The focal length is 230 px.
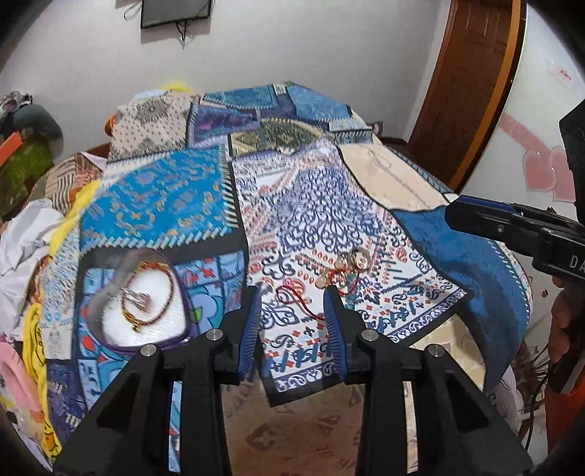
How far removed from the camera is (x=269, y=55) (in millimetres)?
1070

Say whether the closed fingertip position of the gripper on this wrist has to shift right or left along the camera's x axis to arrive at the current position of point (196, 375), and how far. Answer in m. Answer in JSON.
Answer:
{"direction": "left", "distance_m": 0.030}

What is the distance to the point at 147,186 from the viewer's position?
0.27 metres

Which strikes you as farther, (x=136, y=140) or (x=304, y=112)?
(x=304, y=112)

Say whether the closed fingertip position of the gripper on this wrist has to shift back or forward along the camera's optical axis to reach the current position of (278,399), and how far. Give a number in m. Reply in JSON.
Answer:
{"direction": "back", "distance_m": 0.028}

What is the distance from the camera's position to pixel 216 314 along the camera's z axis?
0.18 m

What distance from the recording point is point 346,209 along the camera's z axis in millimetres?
227

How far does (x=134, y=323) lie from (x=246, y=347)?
126mm

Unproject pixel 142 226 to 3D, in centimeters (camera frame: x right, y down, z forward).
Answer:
(-18.2, -1.1, 22.6)

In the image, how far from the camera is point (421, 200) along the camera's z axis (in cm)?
29.8

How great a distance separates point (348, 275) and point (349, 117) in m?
0.67

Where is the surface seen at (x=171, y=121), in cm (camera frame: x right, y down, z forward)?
(-31.6, -29.7, 46.6)

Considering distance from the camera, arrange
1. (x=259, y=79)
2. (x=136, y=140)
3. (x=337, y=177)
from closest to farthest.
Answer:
(x=337, y=177), (x=136, y=140), (x=259, y=79)

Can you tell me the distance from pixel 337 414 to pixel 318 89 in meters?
1.73

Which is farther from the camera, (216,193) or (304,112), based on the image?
(304,112)

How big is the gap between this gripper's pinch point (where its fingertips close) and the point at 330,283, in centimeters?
5.0

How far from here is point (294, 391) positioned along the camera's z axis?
0.348 ft

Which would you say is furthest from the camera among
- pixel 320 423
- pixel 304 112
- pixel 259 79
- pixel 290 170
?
pixel 259 79

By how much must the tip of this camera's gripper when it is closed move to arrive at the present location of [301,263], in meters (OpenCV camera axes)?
(0.007, -0.013, 0.048)

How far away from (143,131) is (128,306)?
485 millimetres

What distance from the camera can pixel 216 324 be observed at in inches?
6.75

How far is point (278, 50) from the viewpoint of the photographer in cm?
105.9

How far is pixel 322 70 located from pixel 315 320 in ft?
5.44

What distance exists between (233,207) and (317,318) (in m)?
0.18

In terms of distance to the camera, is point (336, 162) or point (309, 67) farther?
point (309, 67)

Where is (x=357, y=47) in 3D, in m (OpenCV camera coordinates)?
(0.468, -1.366, 1.152)

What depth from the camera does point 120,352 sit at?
4.63 inches
